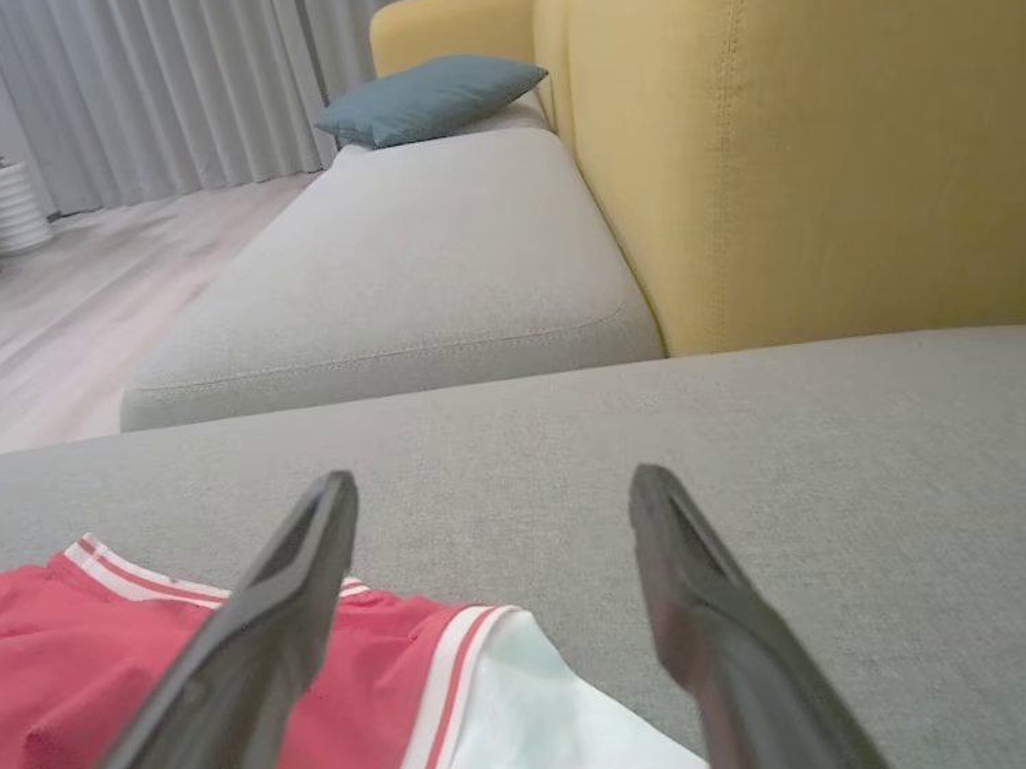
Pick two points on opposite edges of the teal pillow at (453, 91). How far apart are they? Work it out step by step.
Actual size: about 51.8 cm
Opposite edges: (334, 136), (526, 64)
Apparent size = sqrt((526 - 334)^2 + (136 - 64)^2) = 205 px
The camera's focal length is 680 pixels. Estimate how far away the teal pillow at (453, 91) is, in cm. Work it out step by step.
Distance from the camera = focal length * actual size / apparent size = 680 * 51.8 / 205 = 171.8 cm
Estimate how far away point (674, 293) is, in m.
0.631
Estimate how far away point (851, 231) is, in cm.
51.1
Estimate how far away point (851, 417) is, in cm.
36.2
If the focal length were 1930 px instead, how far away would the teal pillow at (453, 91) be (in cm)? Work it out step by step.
Distance from the camera = focal length * actual size / apparent size = 1930 * 51.8 / 205 = 487.7 cm
